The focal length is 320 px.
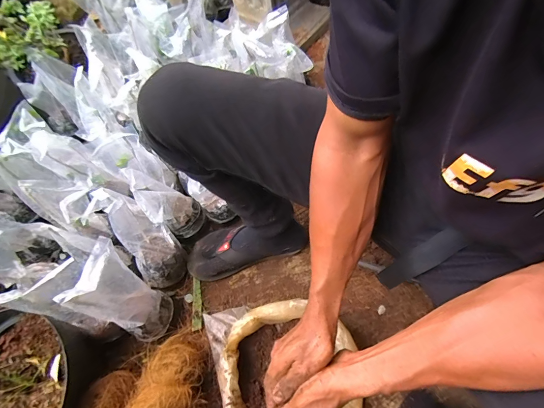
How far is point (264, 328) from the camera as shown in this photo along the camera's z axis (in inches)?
24.45

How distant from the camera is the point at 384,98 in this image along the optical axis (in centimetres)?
26.4

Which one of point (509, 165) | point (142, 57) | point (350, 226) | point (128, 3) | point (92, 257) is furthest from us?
point (128, 3)

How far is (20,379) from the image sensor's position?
53.4 centimetres

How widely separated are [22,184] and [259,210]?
458 mm

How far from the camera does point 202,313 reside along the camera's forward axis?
64.5cm

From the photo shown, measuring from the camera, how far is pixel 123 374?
0.592m

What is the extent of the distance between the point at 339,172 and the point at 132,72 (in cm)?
81.5

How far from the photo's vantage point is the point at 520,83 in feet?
0.621

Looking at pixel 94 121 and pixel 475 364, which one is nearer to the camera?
pixel 475 364

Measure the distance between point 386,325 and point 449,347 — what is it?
13.39 inches

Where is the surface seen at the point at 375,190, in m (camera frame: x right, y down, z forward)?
(0.114, -0.015, 0.350)

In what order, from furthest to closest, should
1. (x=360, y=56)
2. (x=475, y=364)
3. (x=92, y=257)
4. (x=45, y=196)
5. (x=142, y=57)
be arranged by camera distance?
(x=142, y=57) > (x=45, y=196) > (x=92, y=257) > (x=475, y=364) > (x=360, y=56)

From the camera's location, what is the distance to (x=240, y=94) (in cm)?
36.2

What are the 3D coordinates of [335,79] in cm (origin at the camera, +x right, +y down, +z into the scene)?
(5.5, -10.8, 27.5)

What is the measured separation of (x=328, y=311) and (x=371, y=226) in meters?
0.117

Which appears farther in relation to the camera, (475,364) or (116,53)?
(116,53)

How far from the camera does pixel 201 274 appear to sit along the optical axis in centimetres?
68.0

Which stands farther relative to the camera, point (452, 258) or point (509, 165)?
point (452, 258)

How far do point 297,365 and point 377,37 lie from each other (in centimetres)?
35.1

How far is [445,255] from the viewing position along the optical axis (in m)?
0.372

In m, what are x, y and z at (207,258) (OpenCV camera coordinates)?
(-0.139, 0.117, 0.682)

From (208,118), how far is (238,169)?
7.1cm
